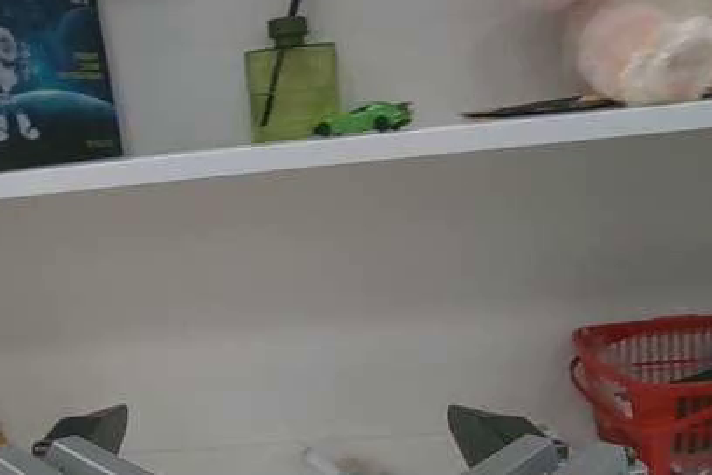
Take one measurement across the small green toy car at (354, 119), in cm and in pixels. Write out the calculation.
True span ≈ 7.1 cm
Opposite edges: (321, 122), (411, 114)
Apparent span = sqrt((411 - 321)^2 + (122 - 114)^2) = 90 px
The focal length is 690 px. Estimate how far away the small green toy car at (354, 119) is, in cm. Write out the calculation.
Distance = focal length * true span / apparent span = 690 * 7.1 / 90 = 54.4 cm
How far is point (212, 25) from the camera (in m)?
0.692
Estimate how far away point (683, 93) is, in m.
0.493
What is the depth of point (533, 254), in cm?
71.3
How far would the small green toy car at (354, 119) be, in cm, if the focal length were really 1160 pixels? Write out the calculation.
Distance = focal length * true span / apparent span = 1160 * 7.1 / 90 = 91.5 cm
